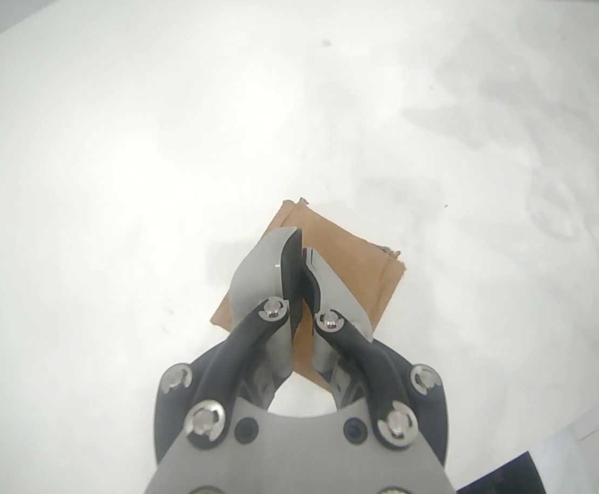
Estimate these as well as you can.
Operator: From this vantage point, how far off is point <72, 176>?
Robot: 232 mm
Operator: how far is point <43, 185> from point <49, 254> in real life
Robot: 66 mm
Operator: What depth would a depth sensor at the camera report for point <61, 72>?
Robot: 242 mm
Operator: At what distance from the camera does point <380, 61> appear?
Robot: 236 mm
